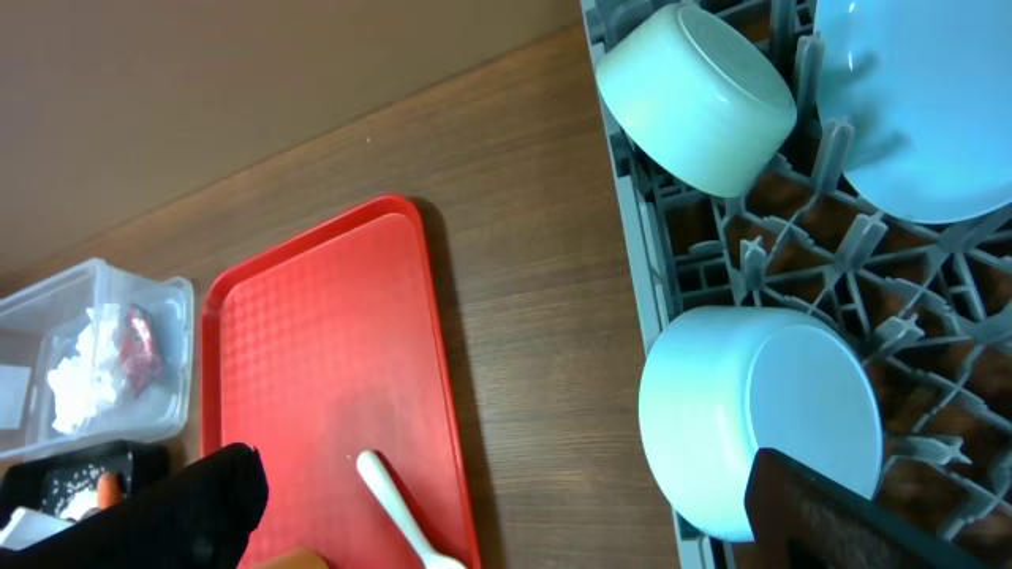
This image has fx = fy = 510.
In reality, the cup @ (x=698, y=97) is 4.0 in wide.
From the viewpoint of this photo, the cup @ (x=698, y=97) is 10.0 in away.
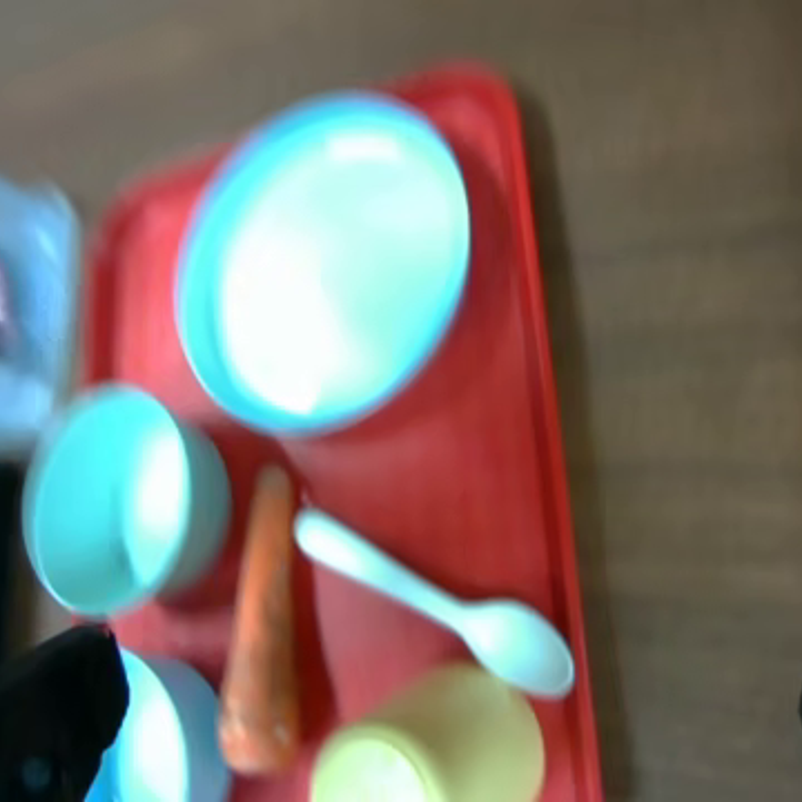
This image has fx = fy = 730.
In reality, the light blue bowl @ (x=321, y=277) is 7.3 in wide.
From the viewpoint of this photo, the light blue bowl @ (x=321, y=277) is 15.9 in away.
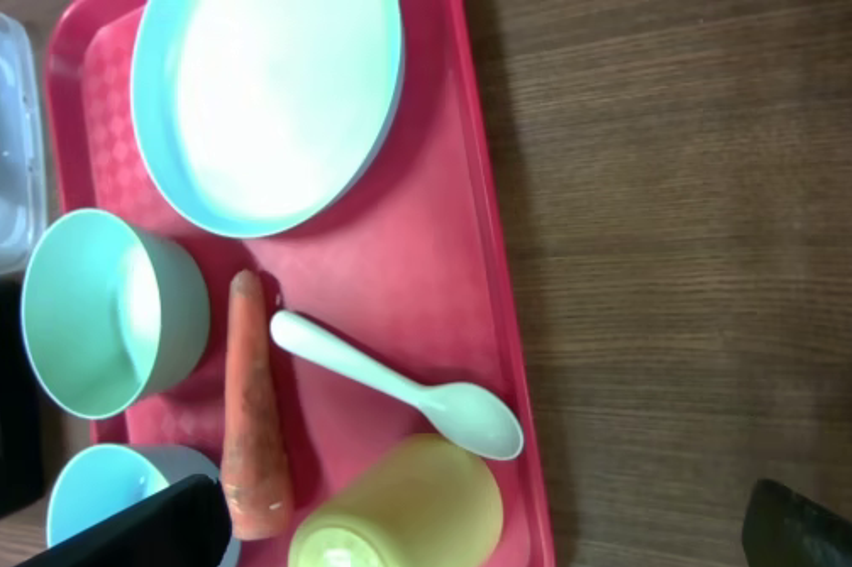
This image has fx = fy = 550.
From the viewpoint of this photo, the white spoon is 10.4 in away.
